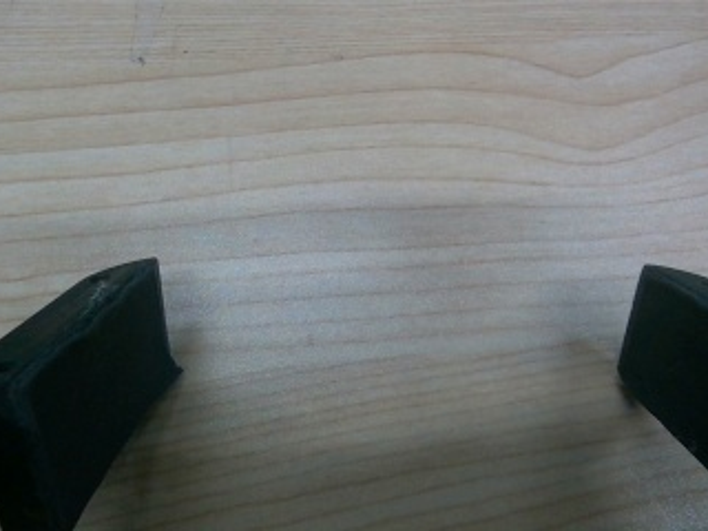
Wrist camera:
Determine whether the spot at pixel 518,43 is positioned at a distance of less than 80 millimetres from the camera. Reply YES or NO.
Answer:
NO
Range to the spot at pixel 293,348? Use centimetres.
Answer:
9.9 centimetres
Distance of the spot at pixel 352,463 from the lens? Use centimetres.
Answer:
9.0 centimetres
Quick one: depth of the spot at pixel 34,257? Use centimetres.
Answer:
10.6 centimetres
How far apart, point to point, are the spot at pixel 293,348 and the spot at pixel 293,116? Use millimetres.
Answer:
62 millimetres
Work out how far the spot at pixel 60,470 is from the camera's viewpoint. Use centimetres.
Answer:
6.1 centimetres
